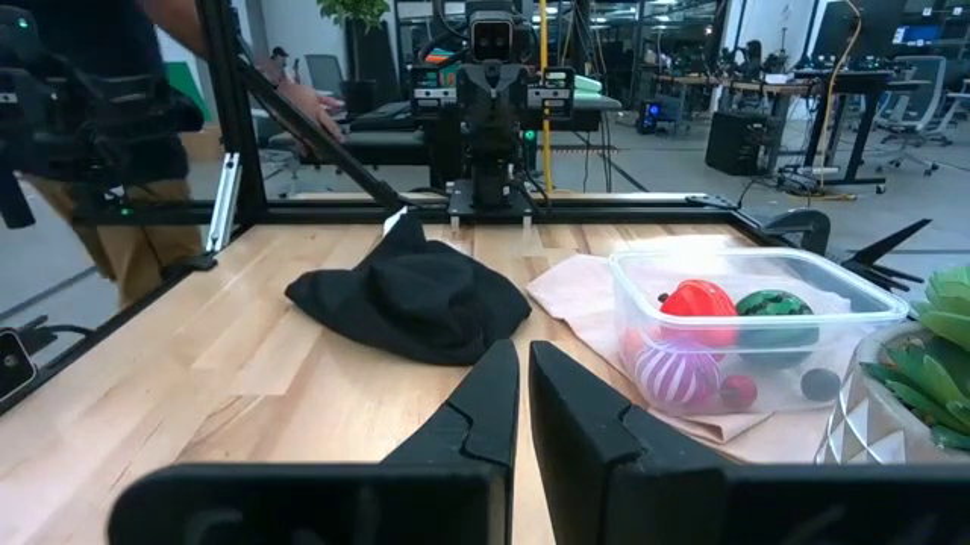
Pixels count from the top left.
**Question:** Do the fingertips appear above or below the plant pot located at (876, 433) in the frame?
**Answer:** The fingertips appear above the plant pot located at (876, 433) in the frame.

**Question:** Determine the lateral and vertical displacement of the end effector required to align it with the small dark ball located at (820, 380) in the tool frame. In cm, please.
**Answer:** To center the small dark ball located at (820, 380) on the tool axis, the gripper moves 21 cm right and 12 cm down.

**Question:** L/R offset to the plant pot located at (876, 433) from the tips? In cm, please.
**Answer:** Something like 12 cm right.

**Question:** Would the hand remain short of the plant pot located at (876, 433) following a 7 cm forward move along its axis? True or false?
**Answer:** false

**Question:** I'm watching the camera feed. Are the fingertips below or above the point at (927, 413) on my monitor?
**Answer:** In the photo, the fingertips are above the point at (927, 413).

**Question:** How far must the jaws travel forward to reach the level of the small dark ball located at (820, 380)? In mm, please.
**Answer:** Close to 177 mm.

